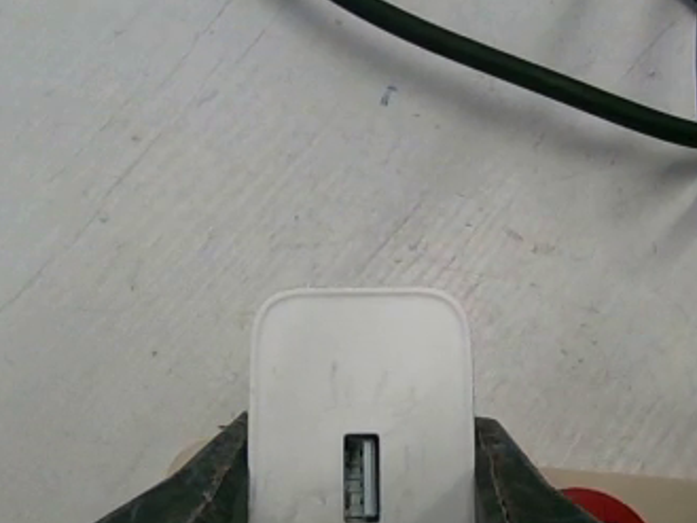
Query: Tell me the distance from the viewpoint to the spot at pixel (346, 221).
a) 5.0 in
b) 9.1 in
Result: b) 9.1 in
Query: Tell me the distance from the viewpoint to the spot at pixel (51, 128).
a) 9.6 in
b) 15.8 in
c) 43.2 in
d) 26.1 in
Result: a) 9.6 in
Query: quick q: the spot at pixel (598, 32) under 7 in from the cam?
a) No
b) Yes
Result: a) No
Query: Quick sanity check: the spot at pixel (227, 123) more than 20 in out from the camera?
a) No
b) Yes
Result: a) No
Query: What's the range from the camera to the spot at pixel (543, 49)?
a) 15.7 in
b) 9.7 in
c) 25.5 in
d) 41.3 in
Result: b) 9.7 in
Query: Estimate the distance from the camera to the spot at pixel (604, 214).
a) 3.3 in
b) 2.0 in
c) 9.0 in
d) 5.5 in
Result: c) 9.0 in
